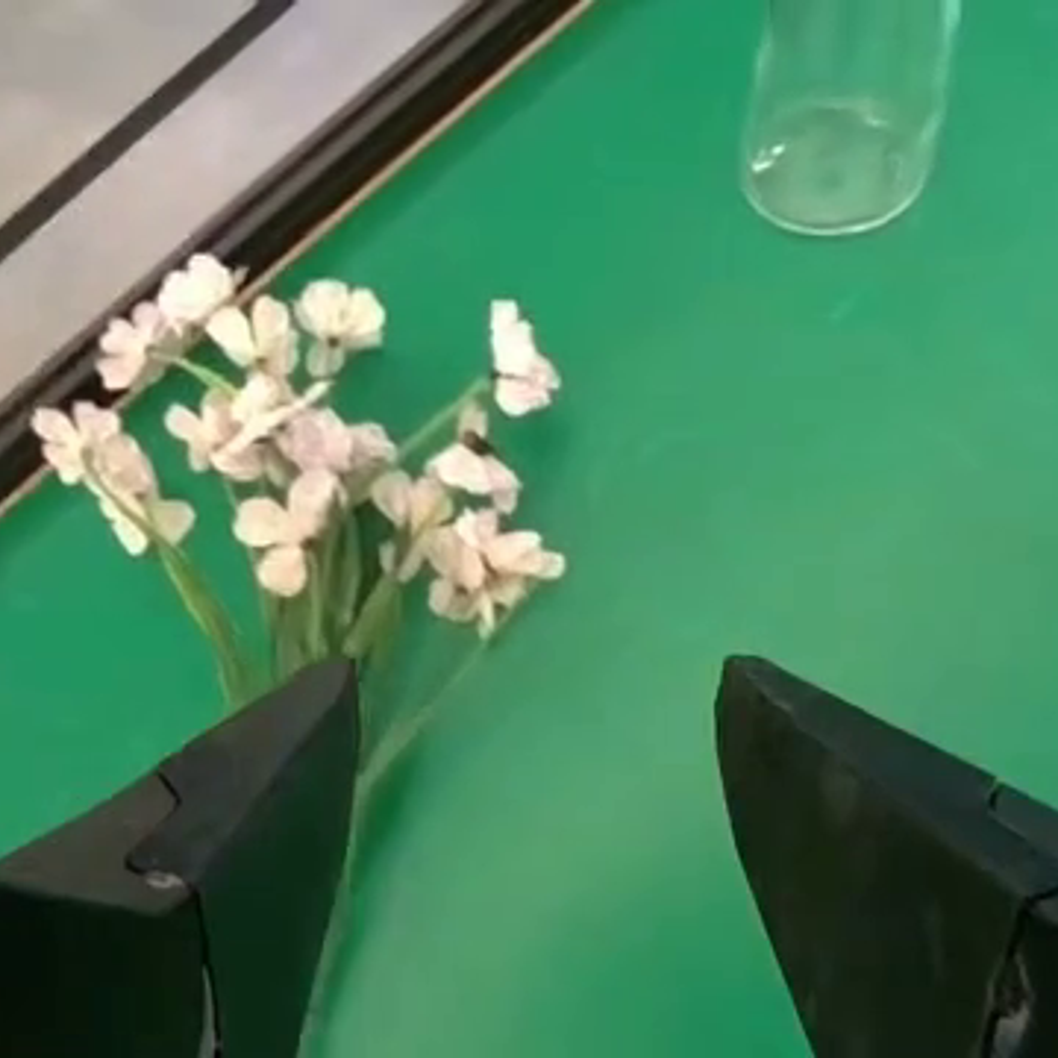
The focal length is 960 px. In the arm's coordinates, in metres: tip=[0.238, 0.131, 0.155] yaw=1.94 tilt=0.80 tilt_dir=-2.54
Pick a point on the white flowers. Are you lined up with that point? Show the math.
White flowers: at (318, 468)
Going straight down, the gripper lands at: (606, 854)
Gap right in the picture ≈ -0.078 m
Gap up in the picture ≈ 0.114 m
Picture right, in the arm's axes = (cos(yaw), sin(yaw)) = (cos(1.94), sin(1.94)) = (-0.361, 0.933)
Picture up, in the arm's axes = (-sin(yaw), cos(yaw)) = (-0.933, -0.361)
Move = gap right * picture right + gap up * picture up = -0.078 * (-0.361, 0.933) + 0.114 * (-0.933, -0.361) = (-0.078, -0.114) m
New position = tip + move = (0.238, 0.131) + (-0.078, -0.114) = (0.160, 0.017) m
Length of the move = sqrt((-0.078)^2 + (-0.114)^2) = 0.138 m
Lined up (within 0.02 m)? 0.138 >= 0.02, so no
